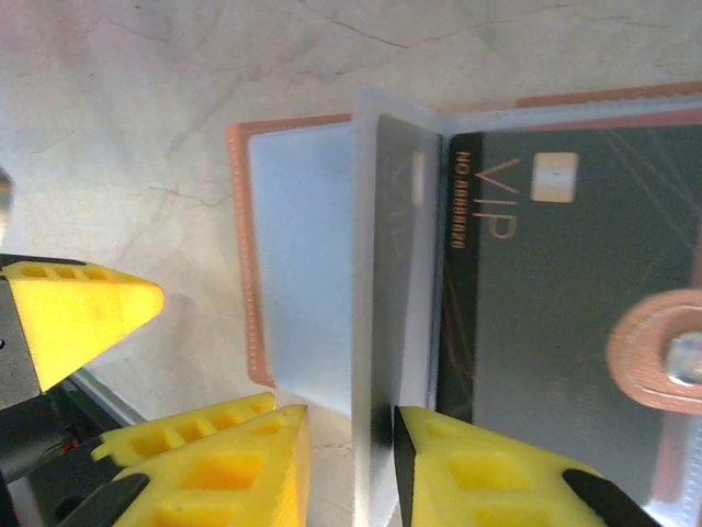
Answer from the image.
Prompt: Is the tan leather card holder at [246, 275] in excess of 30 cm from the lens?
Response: No.

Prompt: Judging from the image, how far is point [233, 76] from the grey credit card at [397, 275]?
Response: 11.9 cm.

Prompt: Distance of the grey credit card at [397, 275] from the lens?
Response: 9.8 cm.

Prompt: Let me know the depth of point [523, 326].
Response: 10.6 cm.

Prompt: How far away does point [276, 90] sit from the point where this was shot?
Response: 15.6 cm.

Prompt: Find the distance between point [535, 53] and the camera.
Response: 10.3 cm.

